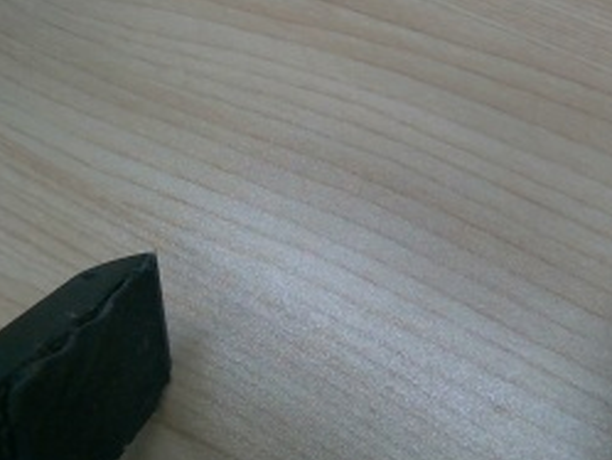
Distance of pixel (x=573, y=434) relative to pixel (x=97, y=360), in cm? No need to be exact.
7 centimetres
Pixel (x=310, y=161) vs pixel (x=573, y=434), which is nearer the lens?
pixel (x=573, y=434)
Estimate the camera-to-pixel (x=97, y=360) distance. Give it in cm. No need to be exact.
7 centimetres
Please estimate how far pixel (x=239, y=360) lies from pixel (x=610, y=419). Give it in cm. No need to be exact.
7 centimetres
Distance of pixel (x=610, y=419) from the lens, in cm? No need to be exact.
8 centimetres
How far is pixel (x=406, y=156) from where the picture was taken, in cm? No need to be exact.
11 centimetres
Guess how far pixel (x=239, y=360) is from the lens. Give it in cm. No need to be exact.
10 centimetres
